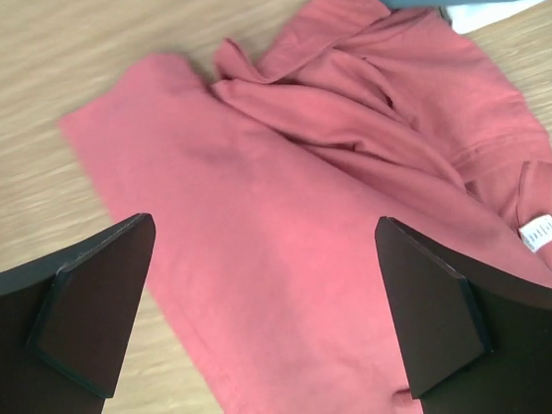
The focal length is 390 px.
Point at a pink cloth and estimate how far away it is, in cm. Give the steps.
Position in the image: (372, 114)
Edges: (158, 303), (524, 102)
Span in the image = sqrt((524 - 158)^2 + (303 - 102)^2) = 418 px
Real span: about 44.0 cm
Depth = focal length * real span / span in the image = 390 * 44.0 / 418 = 41.1 cm
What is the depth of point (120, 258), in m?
0.117
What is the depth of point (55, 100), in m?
0.455
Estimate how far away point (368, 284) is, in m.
0.405
